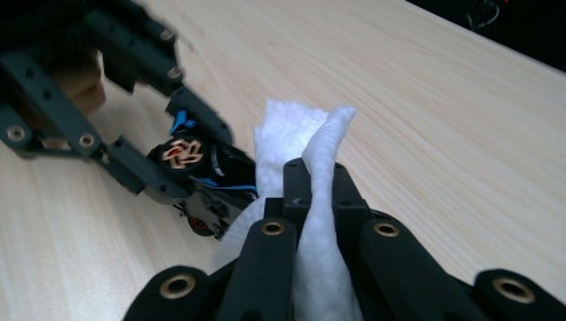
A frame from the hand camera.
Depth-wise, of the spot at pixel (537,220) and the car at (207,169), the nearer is the car at (207,169).
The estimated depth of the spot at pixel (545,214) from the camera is 20.0 centimeters.
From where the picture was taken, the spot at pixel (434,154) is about 22.9 centimeters away.
